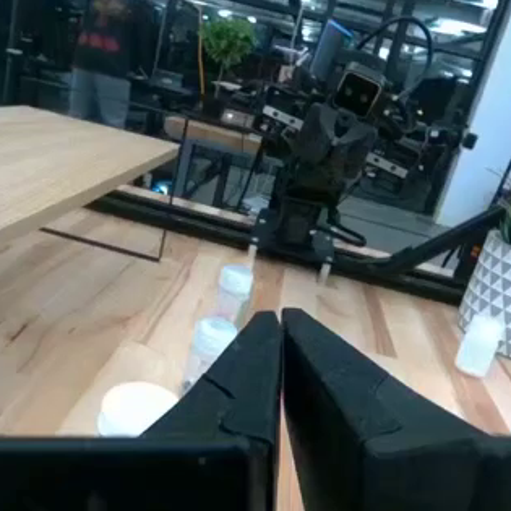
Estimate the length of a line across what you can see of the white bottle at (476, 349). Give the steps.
Actual size ≈ 6.6 cm
Edge pixels: (467, 373), (491, 317)
Apparent size = √((491 − 467)² + (373 − 317)²) = 61 px
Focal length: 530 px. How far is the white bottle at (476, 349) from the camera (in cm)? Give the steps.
Depth = focal length × actual size / apparent size = 530 × 6.6 / 61 = 57.3 cm
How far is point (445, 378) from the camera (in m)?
0.534
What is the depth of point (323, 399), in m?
0.072
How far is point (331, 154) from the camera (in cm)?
55.8
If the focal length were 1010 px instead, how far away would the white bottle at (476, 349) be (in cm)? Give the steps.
Depth = focal length × actual size / apparent size = 1010 × 6.6 / 61 = 109.3 cm
